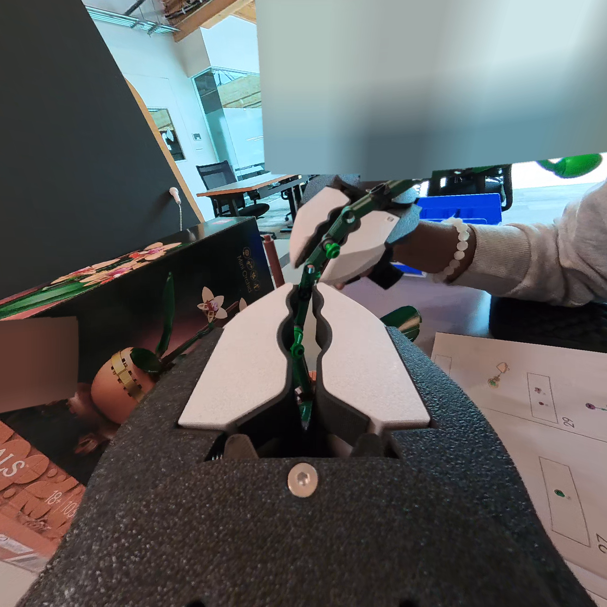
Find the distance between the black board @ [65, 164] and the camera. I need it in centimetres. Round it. 25 centimetres
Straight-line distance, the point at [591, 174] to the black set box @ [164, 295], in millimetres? 4840 millimetres
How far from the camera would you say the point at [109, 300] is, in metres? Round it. 0.17 metres
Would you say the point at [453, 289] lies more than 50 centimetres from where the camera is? no
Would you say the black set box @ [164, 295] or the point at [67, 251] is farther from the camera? the point at [67, 251]
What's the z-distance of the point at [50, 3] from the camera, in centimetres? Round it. 25 centimetres
